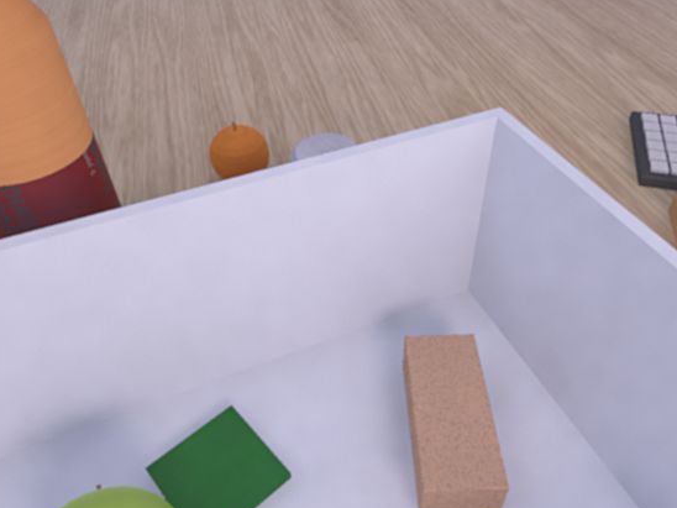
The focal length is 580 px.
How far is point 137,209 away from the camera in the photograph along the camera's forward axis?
31.8 centimetres

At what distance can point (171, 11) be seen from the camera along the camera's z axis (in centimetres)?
95.4

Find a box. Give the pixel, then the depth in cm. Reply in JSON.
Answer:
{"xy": [451, 428], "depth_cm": 35.6}

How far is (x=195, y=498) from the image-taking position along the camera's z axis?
0.365 meters

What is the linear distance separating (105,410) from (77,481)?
0.155 ft

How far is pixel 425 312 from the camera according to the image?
473mm

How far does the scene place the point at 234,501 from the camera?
362 mm

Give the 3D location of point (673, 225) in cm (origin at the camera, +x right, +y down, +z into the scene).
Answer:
(31.4, -2.7, 53.3)

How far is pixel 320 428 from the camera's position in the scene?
40.3 cm

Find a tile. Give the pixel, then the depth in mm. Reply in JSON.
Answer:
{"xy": [218, 476], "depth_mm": 374}

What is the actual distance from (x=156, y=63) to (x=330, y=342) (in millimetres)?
558

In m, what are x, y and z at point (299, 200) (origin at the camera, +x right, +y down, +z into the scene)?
(-0.024, -0.032, 0.353)

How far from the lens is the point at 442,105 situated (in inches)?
27.94

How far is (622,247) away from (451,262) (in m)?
0.165

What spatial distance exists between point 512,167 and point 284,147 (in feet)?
1.113

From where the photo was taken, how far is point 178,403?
1.383 ft
